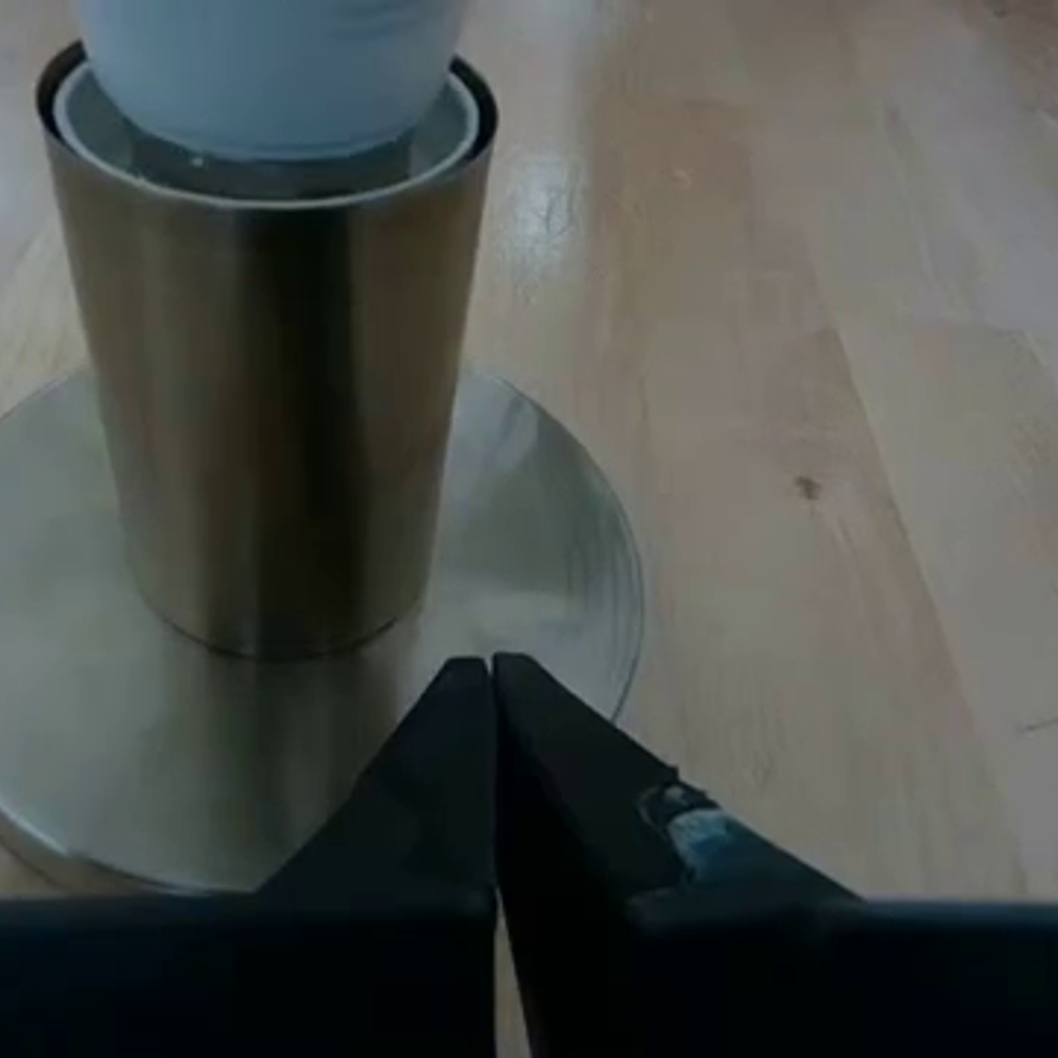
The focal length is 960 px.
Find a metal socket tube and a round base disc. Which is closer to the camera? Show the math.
Metal socket tube: pixel (268, 277), depth ≈ 8.5 cm
Round base disc: pixel (157, 759), depth ≈ 11.5 cm
Comparison: 8.5 < 11.5
Closer to the camera: metal socket tube
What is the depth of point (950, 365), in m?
0.20
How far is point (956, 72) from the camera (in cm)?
30.1
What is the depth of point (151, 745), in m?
0.12
